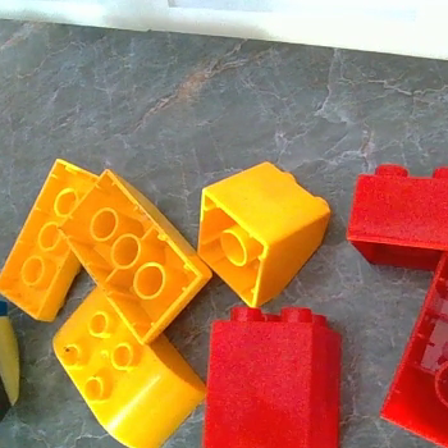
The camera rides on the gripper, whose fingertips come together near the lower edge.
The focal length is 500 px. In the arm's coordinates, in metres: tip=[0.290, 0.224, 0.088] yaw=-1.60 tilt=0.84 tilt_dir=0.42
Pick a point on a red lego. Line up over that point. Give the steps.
Red lego: at (273, 376)
Spot straight below the gripper: (326, 430)
Offset right in the image ≈ -0.012 m
Offset up in the image ≈ 0.014 m
Image right, in the arm's axes = (cos(yaw), sin(yaw)) = (cos(-1.60), sin(-1.60)) = (-0.029, -1.000)
Image up, in the arm's axes = (-sin(yaw), cos(yaw)) = (1.000, -0.029)
Move = offset right × image right + offset up × image up = -0.012 × (-0.029, -1.000) + 0.014 × (1.000, -0.029) = (0.014, 0.012) m
New position = tip + move = (0.290, 0.224) + (0.014, 0.012) = (0.304, 0.236) m
Distance to move = √(0.014² + 0.012²) = 0.018 m
Already lined up (within 0.02 m)? 0.018 < 0.02, so yes
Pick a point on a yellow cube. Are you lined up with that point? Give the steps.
Yellow cube: at (264, 223)
Spot straight below the gripper: (326, 430)
Offset right in the image ≈ -0.015 m
Offset up in the image ≈ 0.060 m
Image right, in the arm's axes = (cos(yaw), sin(yaw)) = (cos(-1.60), sin(-1.60)) = (-0.029, -1.000)
Image up, in the arm's axes = (-sin(yaw), cos(yaw)) = (1.000, -0.029)
Move = offset right × image right + offset up × image up = -0.015 × (-0.029, -1.000) + 0.060 × (1.000, -0.029) = (0.060, 0.013) m
New position = tip + move = (0.290, 0.224) + (0.060, 0.013) = (0.350, 0.237) m
Distance to move = √(0.060² + 0.013²) = 0.061 m
Lined up (within 0.02 m)? 0.061 ≥ 0.02, so no
